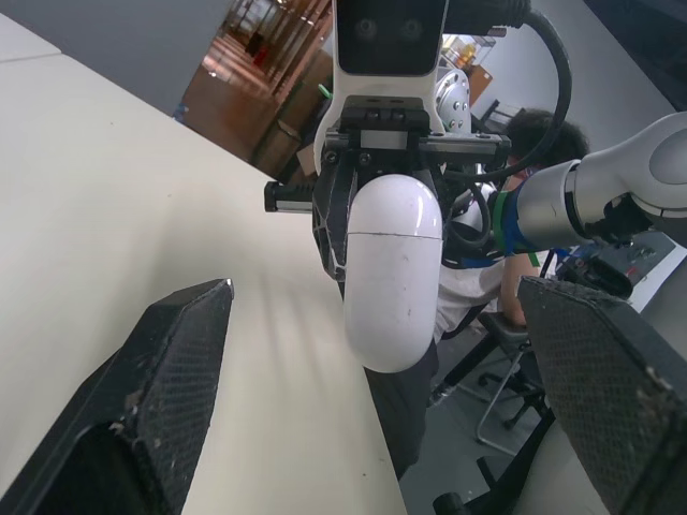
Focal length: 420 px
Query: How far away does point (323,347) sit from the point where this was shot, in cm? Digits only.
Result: 34.3
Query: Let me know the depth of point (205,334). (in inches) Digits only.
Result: 3.2
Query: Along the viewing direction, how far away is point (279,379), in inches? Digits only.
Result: 11.0
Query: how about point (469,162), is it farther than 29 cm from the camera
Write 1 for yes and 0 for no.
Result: 0
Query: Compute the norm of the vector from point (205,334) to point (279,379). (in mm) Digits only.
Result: 208
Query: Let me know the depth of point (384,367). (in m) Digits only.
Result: 0.104
